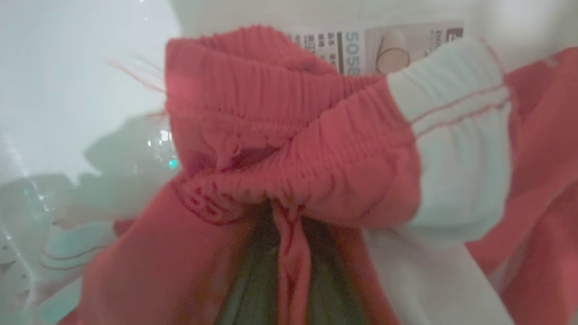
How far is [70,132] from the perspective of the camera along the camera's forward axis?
110 mm

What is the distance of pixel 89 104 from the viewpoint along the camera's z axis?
0.352 ft

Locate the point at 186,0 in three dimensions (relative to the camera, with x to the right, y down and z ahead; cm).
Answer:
(-3.7, -5.9, 9.9)

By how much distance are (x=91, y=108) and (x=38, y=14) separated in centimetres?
3.5

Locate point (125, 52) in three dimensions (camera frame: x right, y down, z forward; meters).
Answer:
(-0.061, -0.041, 0.102)

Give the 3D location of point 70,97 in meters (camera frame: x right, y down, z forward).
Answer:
(-0.084, -0.025, 0.105)

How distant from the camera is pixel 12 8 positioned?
0.299ft

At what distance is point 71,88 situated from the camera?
10.4 centimetres

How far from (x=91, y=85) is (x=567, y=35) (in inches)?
7.70

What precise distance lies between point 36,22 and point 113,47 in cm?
2.6

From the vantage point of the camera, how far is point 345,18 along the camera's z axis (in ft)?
0.354

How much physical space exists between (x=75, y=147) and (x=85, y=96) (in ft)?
0.076

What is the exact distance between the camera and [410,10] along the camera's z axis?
10.9 centimetres

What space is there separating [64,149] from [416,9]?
0.515 ft

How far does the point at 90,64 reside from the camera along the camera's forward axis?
0.102 metres

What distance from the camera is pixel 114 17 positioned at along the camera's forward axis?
3.84 inches

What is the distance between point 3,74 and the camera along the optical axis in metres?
0.097
